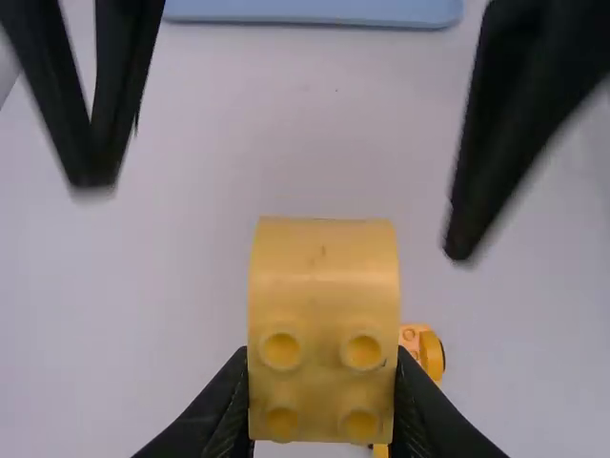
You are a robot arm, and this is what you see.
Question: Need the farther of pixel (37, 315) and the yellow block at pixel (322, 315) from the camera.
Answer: pixel (37, 315)

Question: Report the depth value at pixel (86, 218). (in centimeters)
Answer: 36.0

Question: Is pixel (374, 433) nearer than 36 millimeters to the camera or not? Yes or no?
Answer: No.

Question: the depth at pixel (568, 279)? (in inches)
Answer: 12.5

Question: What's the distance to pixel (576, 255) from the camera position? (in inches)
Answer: 12.8

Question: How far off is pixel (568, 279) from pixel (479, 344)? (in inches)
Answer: 4.0

